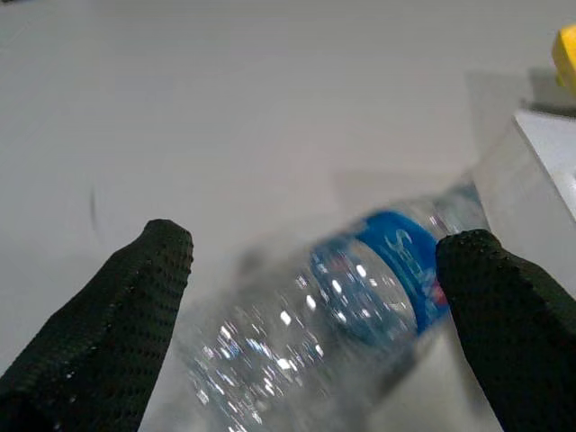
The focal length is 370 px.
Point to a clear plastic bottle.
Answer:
(343,305)

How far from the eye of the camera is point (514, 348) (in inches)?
2.68

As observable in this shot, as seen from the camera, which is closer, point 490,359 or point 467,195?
point 490,359

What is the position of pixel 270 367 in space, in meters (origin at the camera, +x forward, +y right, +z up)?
(0.146, -0.007, -0.063)

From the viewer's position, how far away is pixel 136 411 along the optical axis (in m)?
0.069

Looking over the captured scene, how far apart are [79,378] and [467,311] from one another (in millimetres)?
78

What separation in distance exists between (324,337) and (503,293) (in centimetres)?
9.3

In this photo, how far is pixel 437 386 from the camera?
0.456 ft

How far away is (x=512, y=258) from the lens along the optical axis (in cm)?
7.6

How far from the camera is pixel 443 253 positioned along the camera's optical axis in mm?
96

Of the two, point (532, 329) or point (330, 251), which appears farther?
point (330, 251)

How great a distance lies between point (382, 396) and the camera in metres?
0.138

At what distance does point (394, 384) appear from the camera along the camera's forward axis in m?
0.140

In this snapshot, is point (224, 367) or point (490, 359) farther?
point (224, 367)

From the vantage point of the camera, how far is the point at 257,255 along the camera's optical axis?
0.591 ft

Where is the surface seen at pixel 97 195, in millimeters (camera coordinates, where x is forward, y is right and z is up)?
(215, -113, 9)

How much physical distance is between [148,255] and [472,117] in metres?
0.240
